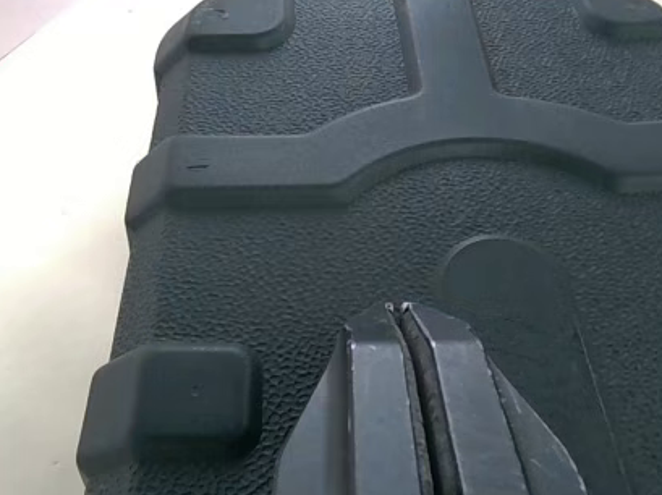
The estimated depth of pixel x=368, y=258 from the camera is 0.11 meters.
Relative to the camera, pixel x=241, y=368 sits at a depth of 0.09 meters.
Judging by eye, pixel x=348, y=105 is 0.13 meters from the camera.
The image puts pixel x=416, y=468 at a depth of 0.06 meters.
Pixel x=394, y=427 sits 0.06 meters from the camera.
Along the camera's viewing axis, pixel x=583, y=275 is 0.11 meters out.
The depth of pixel x=279, y=296 is 0.10 meters.
From pixel x=583, y=275 to pixel x=241, y=368 it is 0.06 meters.
